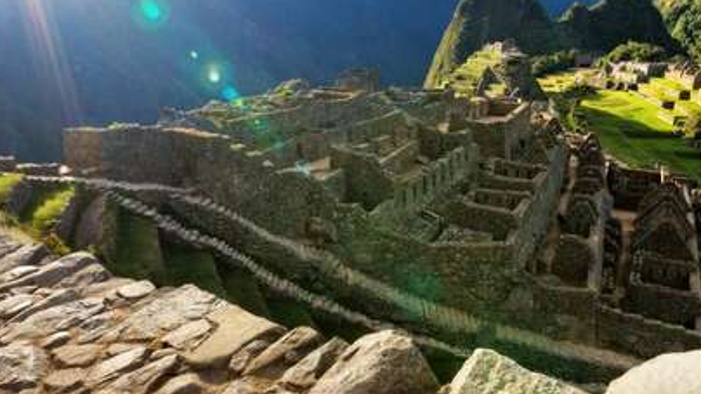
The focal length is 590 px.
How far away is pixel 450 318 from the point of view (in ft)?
61.3

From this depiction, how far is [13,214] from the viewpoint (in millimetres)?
13702

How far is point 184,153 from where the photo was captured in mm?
18789

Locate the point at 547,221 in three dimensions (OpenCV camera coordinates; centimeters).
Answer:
(840, 104, 2580)

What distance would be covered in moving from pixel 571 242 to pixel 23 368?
2083cm

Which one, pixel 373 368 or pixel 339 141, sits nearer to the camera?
pixel 373 368

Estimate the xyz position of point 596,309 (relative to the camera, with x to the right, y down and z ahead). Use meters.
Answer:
(7.96, 3.67, 19.69)

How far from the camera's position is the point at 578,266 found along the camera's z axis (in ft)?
72.6

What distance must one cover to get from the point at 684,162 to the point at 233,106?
47017 mm

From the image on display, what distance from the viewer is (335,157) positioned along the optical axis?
21107mm

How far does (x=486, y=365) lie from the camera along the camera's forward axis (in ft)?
12.5

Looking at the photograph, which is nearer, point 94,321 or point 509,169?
point 94,321

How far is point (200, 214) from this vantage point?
17.4m

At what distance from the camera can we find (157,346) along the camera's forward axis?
5089 mm

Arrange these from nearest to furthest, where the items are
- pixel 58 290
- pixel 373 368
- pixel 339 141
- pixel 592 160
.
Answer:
pixel 373 368 < pixel 58 290 < pixel 339 141 < pixel 592 160

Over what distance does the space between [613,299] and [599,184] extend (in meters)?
10.8

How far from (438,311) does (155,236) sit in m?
9.07

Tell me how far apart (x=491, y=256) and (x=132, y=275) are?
11212 mm

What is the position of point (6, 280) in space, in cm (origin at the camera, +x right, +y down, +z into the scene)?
(-406, 98, 677)

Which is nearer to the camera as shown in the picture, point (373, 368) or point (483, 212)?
point (373, 368)

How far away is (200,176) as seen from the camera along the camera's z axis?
730 inches

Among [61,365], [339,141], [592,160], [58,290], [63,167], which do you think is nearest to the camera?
[61,365]

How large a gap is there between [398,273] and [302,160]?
6.50m
